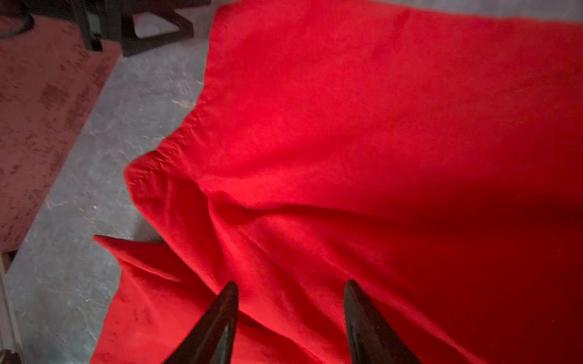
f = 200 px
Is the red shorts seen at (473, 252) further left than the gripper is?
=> no
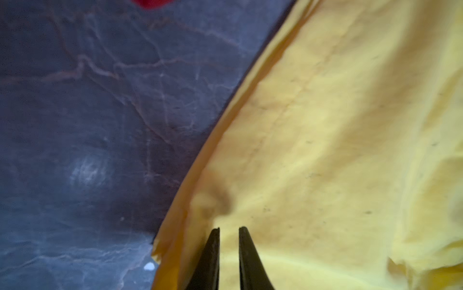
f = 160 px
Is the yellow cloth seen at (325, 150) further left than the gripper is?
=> no
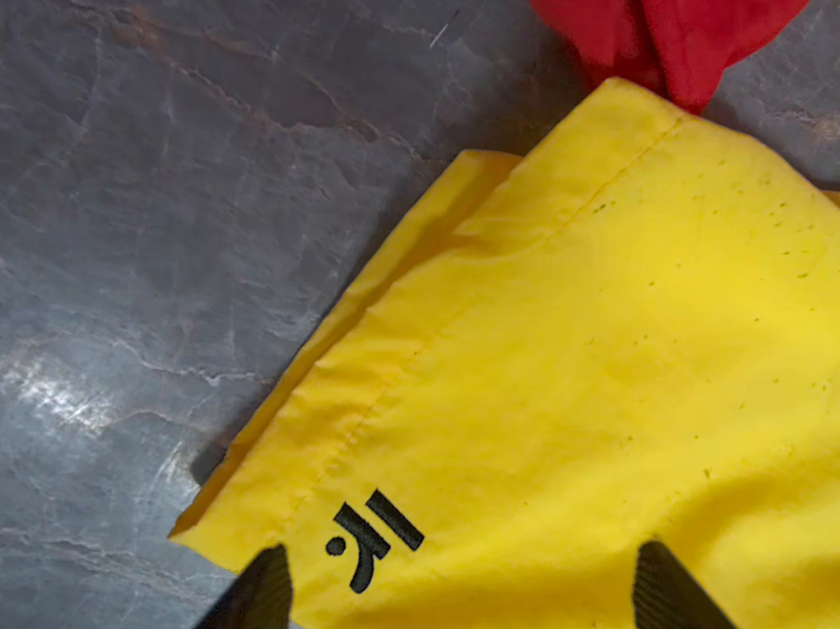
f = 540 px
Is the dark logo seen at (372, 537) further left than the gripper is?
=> yes
